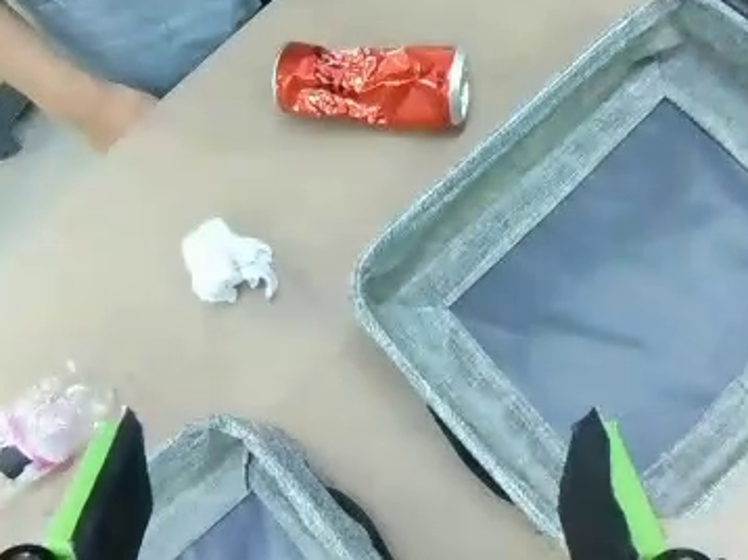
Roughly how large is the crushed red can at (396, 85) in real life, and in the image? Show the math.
Actual span: about 13.0 cm
Endpoints: (274, 84), (468, 87)
Span in pixels = sqrt((468 - 274)^2 + (87 - 84)^2) = 194 px
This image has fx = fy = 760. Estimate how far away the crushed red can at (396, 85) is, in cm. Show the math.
Distance from the camera = focal length * actual span / span in pixels = 760 * 13.0 / 194 = 50.9 cm
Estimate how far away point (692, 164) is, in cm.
44.7
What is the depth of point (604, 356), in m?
0.429
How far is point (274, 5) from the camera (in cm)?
59.4
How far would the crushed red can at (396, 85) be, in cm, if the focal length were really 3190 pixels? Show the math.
Distance from the camera = focal length * actual span / span in pixels = 3190 * 13.0 / 194 = 213.8 cm
